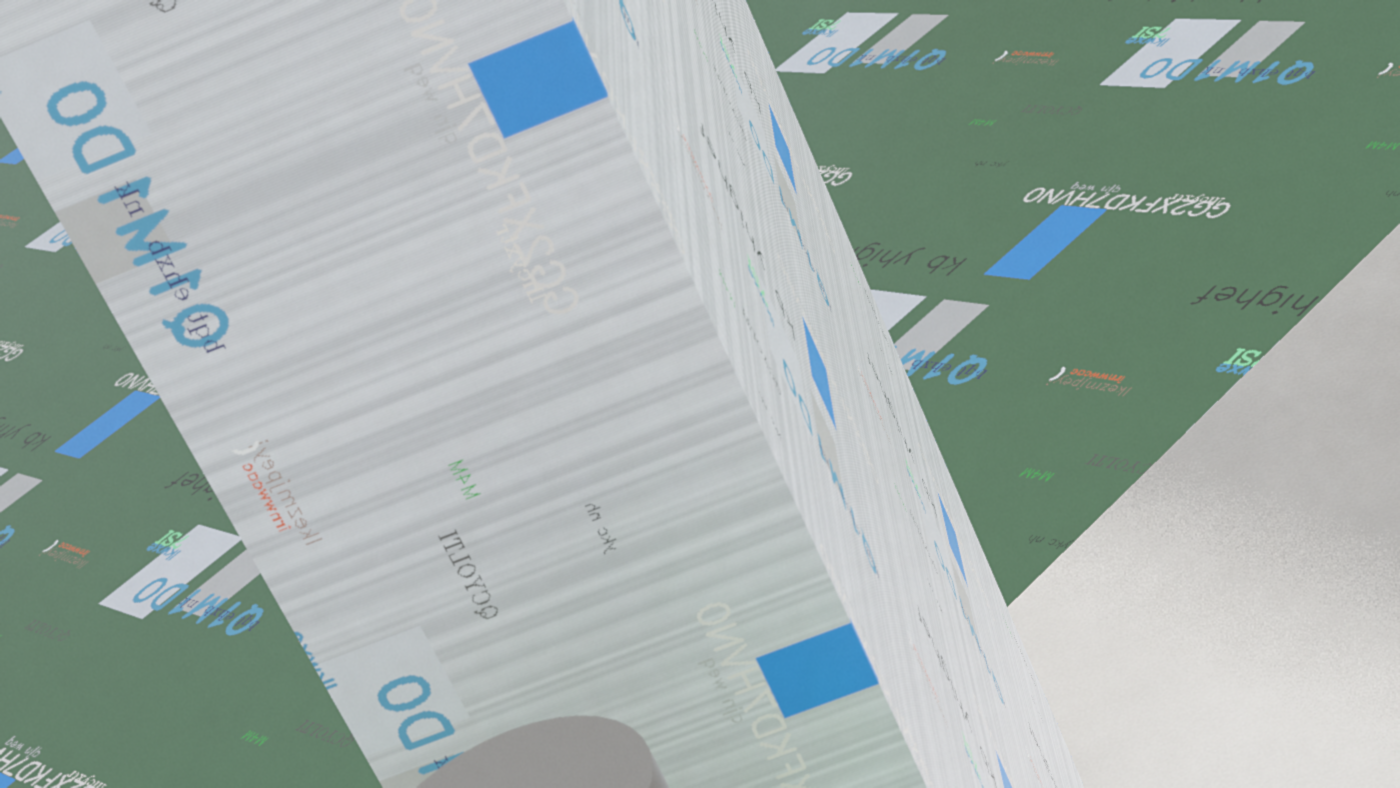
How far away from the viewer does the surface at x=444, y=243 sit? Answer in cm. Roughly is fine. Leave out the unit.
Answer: 30
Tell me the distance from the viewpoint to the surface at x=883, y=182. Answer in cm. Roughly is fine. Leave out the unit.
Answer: 232
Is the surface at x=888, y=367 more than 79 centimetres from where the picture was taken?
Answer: no
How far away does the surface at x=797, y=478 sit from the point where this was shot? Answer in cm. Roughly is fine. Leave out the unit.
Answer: 32
